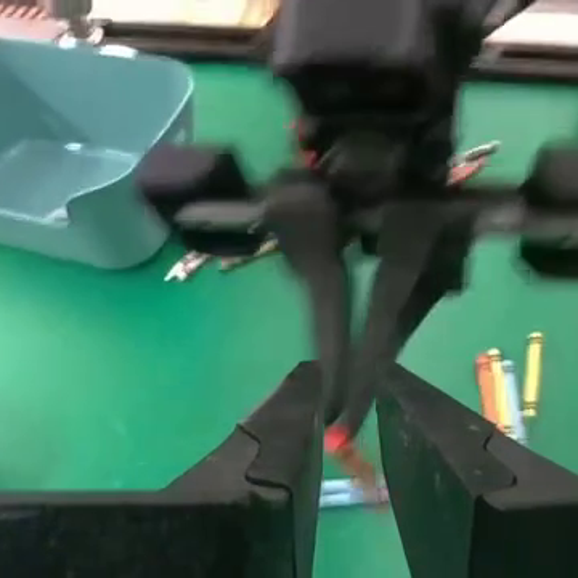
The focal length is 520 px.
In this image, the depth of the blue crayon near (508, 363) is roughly 0.41 m.
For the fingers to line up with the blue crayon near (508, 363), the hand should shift 0.15 m right.
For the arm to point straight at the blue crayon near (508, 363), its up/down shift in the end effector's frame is 0.14 m down.
